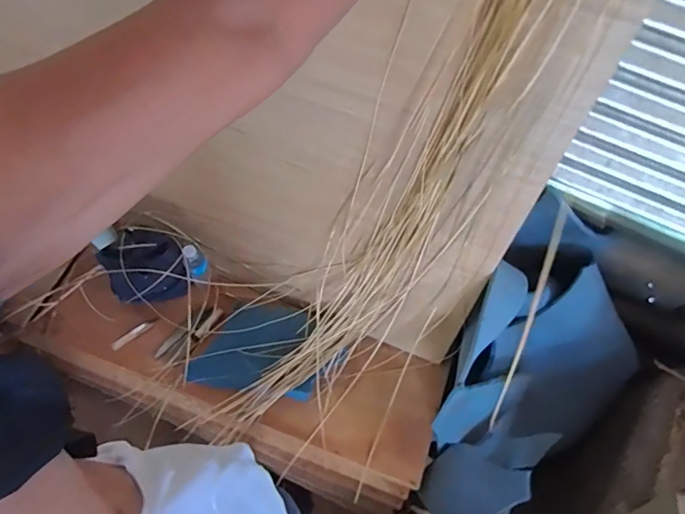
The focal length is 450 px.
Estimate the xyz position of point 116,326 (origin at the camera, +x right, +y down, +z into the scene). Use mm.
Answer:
(-595, 182, 1173)

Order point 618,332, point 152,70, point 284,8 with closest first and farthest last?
point 152,70 < point 284,8 < point 618,332

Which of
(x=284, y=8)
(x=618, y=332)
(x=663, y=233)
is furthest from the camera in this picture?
(x=618, y=332)

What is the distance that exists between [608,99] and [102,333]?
1.255 meters

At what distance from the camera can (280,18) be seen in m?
0.284

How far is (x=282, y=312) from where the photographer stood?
1133 millimetres

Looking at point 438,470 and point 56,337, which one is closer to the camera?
point 438,470

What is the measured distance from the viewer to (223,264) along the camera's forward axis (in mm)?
1177

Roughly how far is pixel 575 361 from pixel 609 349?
0.094m

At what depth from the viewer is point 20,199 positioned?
0.590 ft

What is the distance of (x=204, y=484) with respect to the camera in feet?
1.416

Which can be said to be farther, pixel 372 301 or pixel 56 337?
pixel 56 337

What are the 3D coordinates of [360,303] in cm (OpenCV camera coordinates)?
(4.2, 10.9, 105.2)

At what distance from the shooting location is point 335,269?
1.064 metres

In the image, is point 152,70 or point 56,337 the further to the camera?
point 56,337

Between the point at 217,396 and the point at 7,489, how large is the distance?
104.5 cm

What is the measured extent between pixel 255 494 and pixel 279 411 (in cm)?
50.5

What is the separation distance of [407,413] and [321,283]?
1.263ft

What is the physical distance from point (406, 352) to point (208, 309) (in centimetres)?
52.6

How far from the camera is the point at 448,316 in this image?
103.5cm

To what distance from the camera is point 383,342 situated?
3.696ft

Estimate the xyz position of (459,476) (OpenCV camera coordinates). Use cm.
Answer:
(26.4, 49.7, 100.8)

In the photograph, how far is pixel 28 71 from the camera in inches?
7.78
